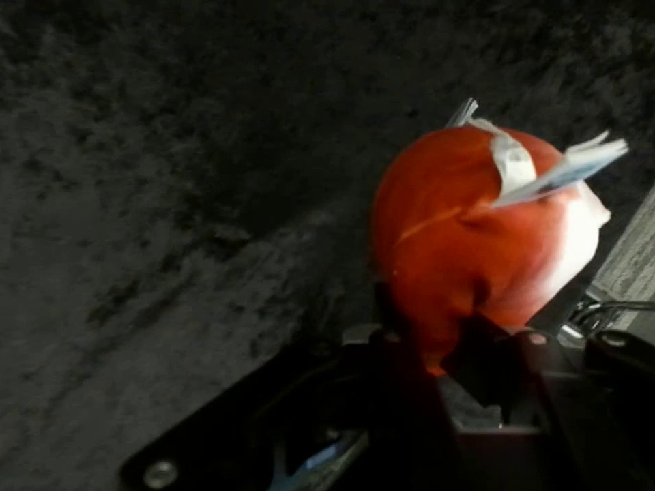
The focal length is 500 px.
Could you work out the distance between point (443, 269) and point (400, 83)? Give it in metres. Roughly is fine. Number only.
0.14
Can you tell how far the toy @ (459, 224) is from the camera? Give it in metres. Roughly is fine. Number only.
0.14
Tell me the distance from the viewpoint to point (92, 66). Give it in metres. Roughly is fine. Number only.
0.23
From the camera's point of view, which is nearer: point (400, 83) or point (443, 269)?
point (443, 269)
